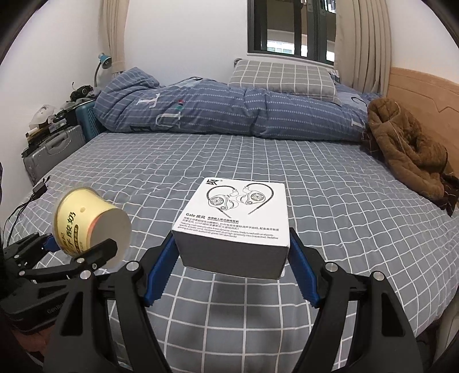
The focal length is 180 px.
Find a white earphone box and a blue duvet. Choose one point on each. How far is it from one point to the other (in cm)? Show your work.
White earphone box: pixel (231, 228), depth ≈ 10.1 cm
Blue duvet: pixel (193, 105), depth ≈ 73.6 cm
Gap in the image plane ≈ 43.7 cm
Depth gap = 73.6 - 10.1 = 63.5 cm
Total distance = √(gap in the image plane² + depth gap²) = √(43.7² + 63.5²) = 77.1 cm
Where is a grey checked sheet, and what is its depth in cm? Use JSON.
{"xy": [212, 323], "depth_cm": 17.8}
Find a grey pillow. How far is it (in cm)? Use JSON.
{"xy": [309, 81], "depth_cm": 76.1}
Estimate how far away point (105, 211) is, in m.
0.128
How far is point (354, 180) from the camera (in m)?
0.481
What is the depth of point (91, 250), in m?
0.104
